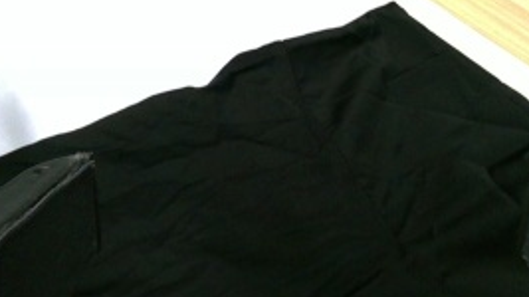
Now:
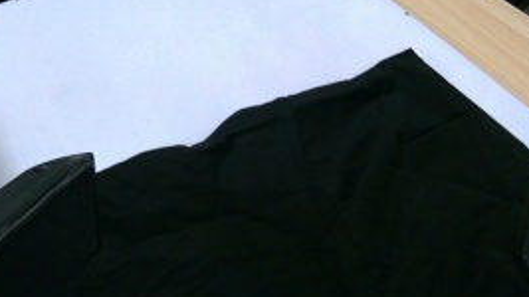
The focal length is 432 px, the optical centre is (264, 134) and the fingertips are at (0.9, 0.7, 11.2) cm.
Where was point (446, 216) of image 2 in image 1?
[427, 137]
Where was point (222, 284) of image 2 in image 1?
[228, 196]
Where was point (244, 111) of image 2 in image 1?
[243, 54]
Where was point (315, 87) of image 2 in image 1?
[306, 33]
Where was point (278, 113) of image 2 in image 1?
[275, 54]
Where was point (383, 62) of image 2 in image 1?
[369, 13]
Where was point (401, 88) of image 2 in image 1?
[385, 34]
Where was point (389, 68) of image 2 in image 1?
[374, 17]
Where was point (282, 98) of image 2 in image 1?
[277, 42]
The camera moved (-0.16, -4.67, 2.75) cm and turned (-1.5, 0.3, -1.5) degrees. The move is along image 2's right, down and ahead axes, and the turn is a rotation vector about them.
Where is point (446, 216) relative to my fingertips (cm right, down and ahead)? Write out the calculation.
Match in image 1: (427, 137)
Lens distortion: small
Corrected for the turn = (427, 137) rotated by (1.5, -0.3, 1.5) degrees = (424, 130)
Shift in y = 130 − 216 = -86 px
Pixels from centre = 130 − 134 = -4 px
Depth = (focal length × move down − pixels from centre × move ahead) ÷ shift = (432 × (-4.67) − (-4) × 2.75) ÷ (-86) = (-2017.44 − (-11)) ÷ (-86) = -2006.44 ÷ (-86) = 23.3 cm
Right of the camera = (x − centre x) × depth ÷ focal length = (446 − 264) × 23.3 ÷ 432 = 9.8 cm
Down from the camera = (y − centre y) × depth ÷ focal length = (216 − 134) × 23.3 ÷ 432 = 4.4 cm
Offset = (right, down, depth) − fingertips = (9.8, 4.4, 23.3) − (0.9, 0.7, 11.2) = (8.9, 3.7, 12.1) cm
Would closing now pinch that exact spot? no
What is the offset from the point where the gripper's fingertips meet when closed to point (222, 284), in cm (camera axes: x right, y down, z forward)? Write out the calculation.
Match in image 1: (228, 196)
Lens distortion: small
Corrected for the turn = (228, 196) rotated by (1.5, -0.3, 1.5) degrees = (224, 184)
Shift in y = 184 − 284 = -100 px
Pixels from centre = 184 − 134 = 50 px
Depth = (focal length × move down − pixels from centre × move ahead) ÷ shift = (432 × (-4.67) − 50 × 2.75) ÷ (-100) = (-2017.44 − 137.5) ÷ (-100) = -2154.94 ÷ (-100) = 21.5 cm
Right of the camera = (x − centre x) × depth ÷ focal length = (222 − 264) × 21.5 ÷ 432 = -2.1 cm
Down from the camera = (y − centre y) × depth ÷ focal length = (284 − 134) × 21.5 ÷ 432 = 7.5 cm
Offset = (right, down, depth) − fingertips = (-2.1, 7.5, 21.5) − (0.9, 0.7, 11.2) = (-3.0, 6.8, 10.3) cm
Would closing now pinch that exact spot? no
